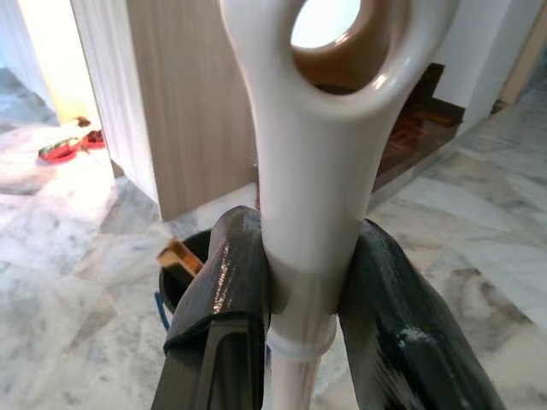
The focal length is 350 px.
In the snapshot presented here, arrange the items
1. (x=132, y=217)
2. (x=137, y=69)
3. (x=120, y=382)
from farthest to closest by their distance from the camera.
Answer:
(x=132, y=217) > (x=137, y=69) > (x=120, y=382)

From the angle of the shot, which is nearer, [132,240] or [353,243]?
[353,243]

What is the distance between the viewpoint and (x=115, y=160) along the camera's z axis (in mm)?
1441

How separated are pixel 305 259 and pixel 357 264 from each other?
0.45 inches

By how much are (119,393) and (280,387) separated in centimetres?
88.4

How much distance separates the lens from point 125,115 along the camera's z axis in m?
1.17

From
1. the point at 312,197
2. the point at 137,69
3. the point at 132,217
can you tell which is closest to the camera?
the point at 312,197

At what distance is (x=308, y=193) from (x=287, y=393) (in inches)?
3.69

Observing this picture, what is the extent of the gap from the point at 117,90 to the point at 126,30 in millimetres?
260

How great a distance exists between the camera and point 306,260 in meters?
0.07

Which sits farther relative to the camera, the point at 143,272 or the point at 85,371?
the point at 143,272

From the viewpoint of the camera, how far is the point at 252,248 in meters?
0.08

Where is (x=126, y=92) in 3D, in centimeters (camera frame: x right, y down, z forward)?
(-46.3, -34.8, 107.9)

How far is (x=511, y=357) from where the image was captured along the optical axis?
94.6 cm

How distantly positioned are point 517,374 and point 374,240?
1.12 m

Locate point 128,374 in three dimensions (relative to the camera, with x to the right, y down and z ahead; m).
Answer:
(-0.364, 0.421, 0.857)

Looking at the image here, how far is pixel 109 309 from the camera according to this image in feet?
3.25

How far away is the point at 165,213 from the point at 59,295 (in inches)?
16.75

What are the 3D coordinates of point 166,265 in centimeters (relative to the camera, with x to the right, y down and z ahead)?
(-23.5, 13.0, 74.7)

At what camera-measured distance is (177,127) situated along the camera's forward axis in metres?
1.16

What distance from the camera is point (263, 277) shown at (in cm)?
7.1

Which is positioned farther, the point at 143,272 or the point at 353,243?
the point at 143,272

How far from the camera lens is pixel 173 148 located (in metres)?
1.19
